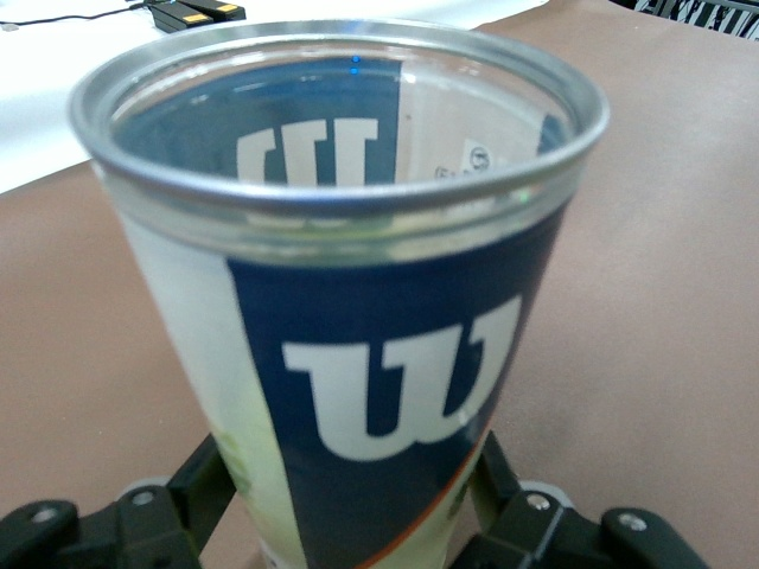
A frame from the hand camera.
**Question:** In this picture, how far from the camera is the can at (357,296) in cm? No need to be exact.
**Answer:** 7 cm

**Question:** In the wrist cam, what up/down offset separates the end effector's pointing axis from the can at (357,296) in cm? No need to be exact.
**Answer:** up: 7 cm

